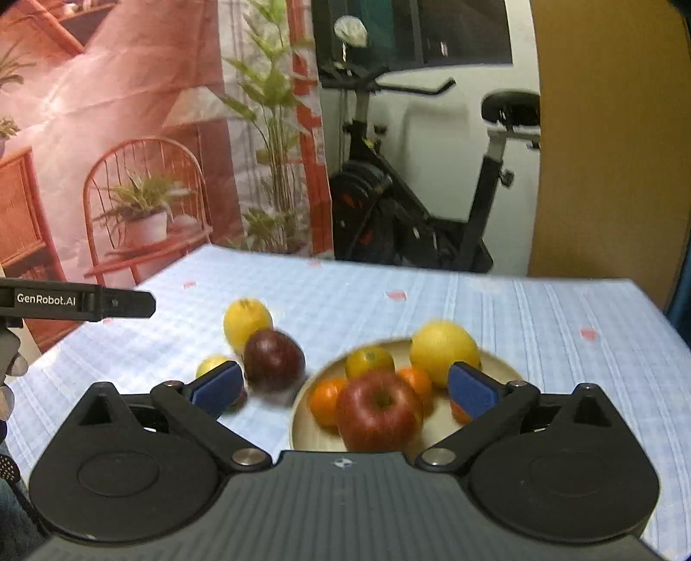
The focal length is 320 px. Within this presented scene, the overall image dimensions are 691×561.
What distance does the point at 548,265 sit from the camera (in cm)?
48.2

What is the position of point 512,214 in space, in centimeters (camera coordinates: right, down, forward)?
(61.9, -24.9, 103.5)

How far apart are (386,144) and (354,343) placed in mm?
1271

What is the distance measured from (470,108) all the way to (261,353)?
1190 millimetres

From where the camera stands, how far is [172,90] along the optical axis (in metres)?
0.723

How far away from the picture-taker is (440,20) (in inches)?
39.84

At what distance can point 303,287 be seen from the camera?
47.0 cm

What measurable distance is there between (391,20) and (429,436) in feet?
5.548

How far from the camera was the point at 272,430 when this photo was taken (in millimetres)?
242

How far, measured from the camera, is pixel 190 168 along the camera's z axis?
85.8 centimetres

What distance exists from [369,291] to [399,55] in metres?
1.370

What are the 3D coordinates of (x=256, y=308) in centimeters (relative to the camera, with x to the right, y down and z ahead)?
(-8.5, 2.5, 31.3)

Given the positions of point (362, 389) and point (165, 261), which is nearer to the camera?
point (362, 389)

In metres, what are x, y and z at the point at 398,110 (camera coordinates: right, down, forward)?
(0.251, -0.760, 1.258)

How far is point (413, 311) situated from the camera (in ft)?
1.271

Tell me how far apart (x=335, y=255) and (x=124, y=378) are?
3.978ft

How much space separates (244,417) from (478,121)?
1.227 m

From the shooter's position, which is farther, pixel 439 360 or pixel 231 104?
pixel 231 104

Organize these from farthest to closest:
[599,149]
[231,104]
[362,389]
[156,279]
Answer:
[231,104] > [156,279] > [599,149] > [362,389]

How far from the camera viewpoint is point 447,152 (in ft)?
3.910

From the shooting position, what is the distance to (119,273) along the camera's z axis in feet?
2.622

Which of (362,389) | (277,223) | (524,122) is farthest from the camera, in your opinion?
(277,223)

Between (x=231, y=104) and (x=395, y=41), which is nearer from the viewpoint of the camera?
(x=231, y=104)
